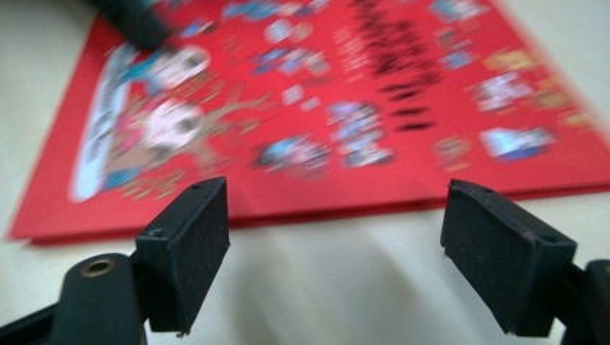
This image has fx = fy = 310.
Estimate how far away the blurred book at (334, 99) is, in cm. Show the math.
Real size ≈ 24.9 cm
Endpoints: (52, 126), (560, 78)
Apparent size = √((560 − 52)² + (126 − 78)²) = 510 px
Distance from the camera = focal length × real size / apparent size = 310 × 24.9 / 510 = 15.1 cm
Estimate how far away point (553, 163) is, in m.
0.14
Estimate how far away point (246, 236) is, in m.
0.12
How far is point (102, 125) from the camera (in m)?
0.14
